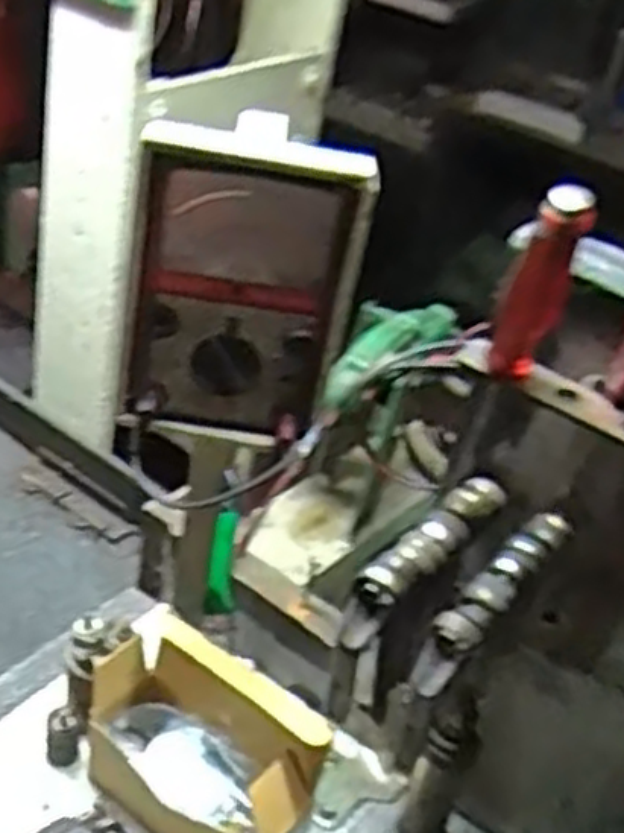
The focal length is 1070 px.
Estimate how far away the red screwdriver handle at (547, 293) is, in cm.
49.0
